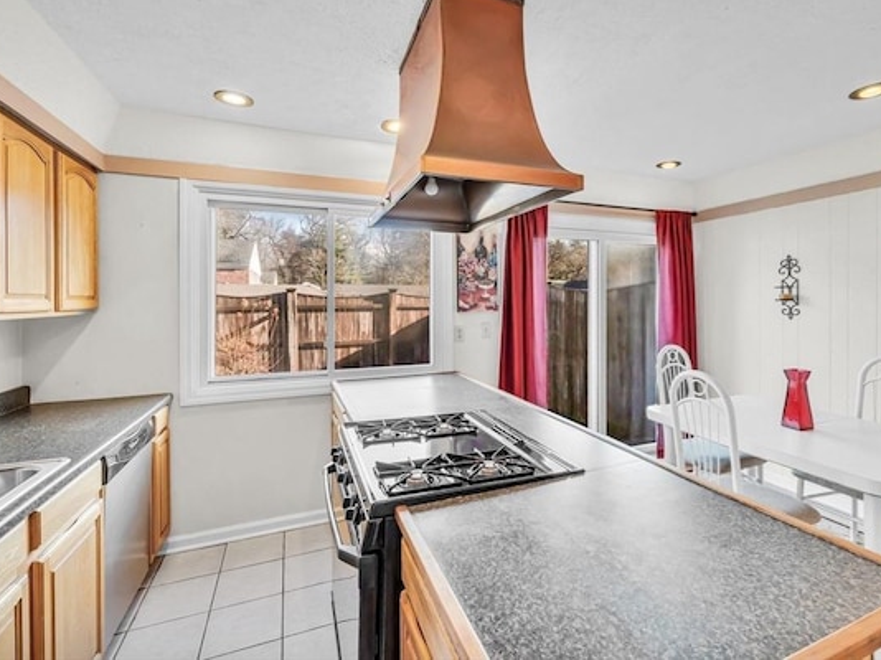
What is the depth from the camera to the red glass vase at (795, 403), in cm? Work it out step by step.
Opposite edges: (797, 367), (797, 430)
Actual span parallel to the image plane ~ 30.4 cm
Apparent span = 430 - 367 = 63 px
Focal length ~ 470 px
Distance = focal length * actual span / apparent span = 470 * 30.4 / 63 = 226.8 cm
